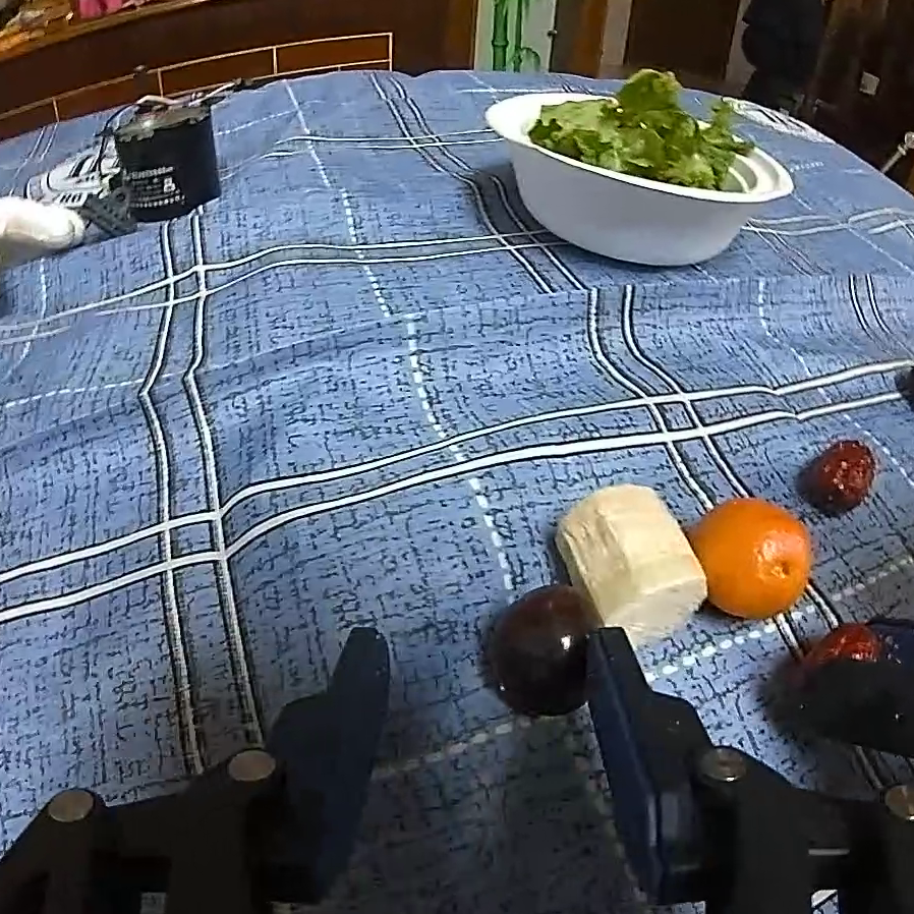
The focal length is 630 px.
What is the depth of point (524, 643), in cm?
12.4
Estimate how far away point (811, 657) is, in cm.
13.1
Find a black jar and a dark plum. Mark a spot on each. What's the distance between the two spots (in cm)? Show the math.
Black jar: pixel (167, 161), depth ≈ 26.5 cm
Dark plum: pixel (540, 649), depth ≈ 12.3 cm
Difference in the image plane ≈ 27.0 cm
Depth difference = 26.5 − 12.3 = 14.2 cm
Straight-line distance = √(difference in the image plane² + depth difference²) = √(27.0² + 14.2²) = 30.5 cm
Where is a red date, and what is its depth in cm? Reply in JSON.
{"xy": [839, 474], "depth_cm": 17.4}
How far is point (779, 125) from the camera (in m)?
0.490
